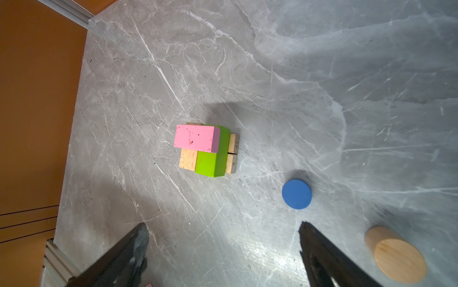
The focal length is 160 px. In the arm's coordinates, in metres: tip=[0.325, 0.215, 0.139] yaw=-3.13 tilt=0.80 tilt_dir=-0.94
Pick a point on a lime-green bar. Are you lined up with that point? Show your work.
Lime-green bar: pixel (210, 164)
Going straight down, the gripper lands at: (272, 196)
Error right in the picture ~ -0.064 m
Error up in the picture ~ 0.037 m
Picture right, in the arm's axes = (cos(yaw), sin(yaw)) = (cos(-3.13), sin(-3.13)) = (-1.000, -0.012)
Picture up, in the arm's axes = (-sin(yaw), cos(yaw)) = (0.012, -1.000)
Move = error right * picture right + error up * picture up = -0.064 * (-1.000, -0.012) + 0.037 * (0.012, -1.000) = (0.064, -0.036) m
New position = tip + move = (0.325, 0.215) + (0.064, -0.036) = (0.389, 0.179) m
Length of the move = sqrt(0.064**2 + (-0.036)**2) = 0.073 m
Lined up (within 0.02 m)? 0.073 >= 0.02, so no
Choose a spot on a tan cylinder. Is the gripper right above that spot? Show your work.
Tan cylinder: pixel (399, 260)
Going straight down, the gripper lands at: (272, 196)
Error right in the picture ~ 0.101 m
Error up in the picture ~ -0.031 m
Picture right, in the arm's axes = (cos(yaw), sin(yaw)) = (cos(-3.13), sin(-3.13)) = (-1.000, -0.012)
Picture up, in the arm's axes = (-sin(yaw), cos(yaw)) = (0.012, -1.000)
Move = error right * picture right + error up * picture up = 0.101 * (-1.000, -0.012) + (-0.031) * (0.012, -1.000) = (-0.101, 0.030) m
New position = tip + move = (0.325, 0.215) + (-0.101, 0.030) = (0.224, 0.245) m
Length of the move = sqrt((-0.101)**2 + 0.030**2) = 0.105 m
Lined up (within 0.02 m)? 0.105 >= 0.02, so no
